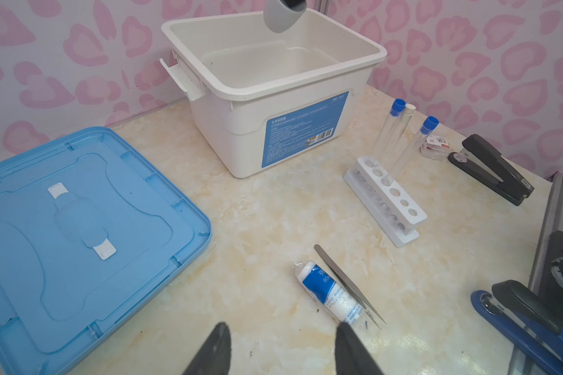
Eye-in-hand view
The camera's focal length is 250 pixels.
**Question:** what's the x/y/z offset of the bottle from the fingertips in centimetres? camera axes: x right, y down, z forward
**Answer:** 6.1, 6.5, 21.2

